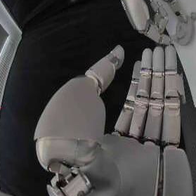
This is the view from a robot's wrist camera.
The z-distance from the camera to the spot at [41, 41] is 117.8 centimeters.
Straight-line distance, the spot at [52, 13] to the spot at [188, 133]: 193.0 centimeters.
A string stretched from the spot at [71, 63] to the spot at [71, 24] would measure 59.6 centimeters.
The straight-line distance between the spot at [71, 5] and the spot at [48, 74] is 104.8 centimeters.
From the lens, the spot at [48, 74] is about 92.4 centimeters away.
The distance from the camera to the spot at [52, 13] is 126.8 centimeters.
